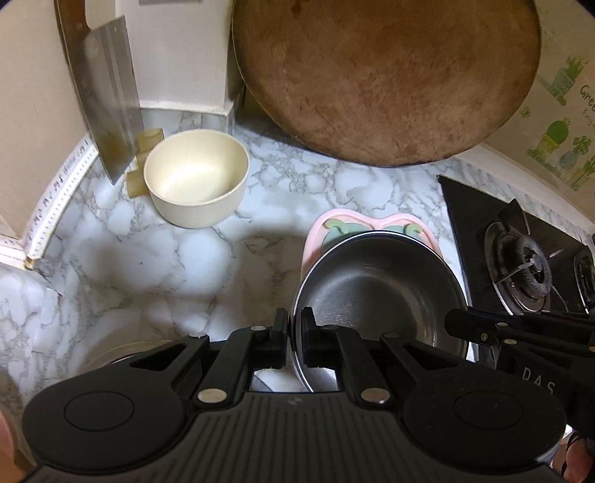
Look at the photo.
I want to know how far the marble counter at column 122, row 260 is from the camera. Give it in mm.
257 mm
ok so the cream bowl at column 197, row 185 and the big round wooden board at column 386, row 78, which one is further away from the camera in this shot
The cream bowl
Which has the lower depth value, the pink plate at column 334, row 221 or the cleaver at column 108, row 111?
The pink plate
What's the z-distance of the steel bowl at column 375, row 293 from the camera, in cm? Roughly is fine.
19 cm
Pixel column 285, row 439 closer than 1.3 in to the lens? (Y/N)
N
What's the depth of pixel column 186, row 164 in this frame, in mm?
315 mm
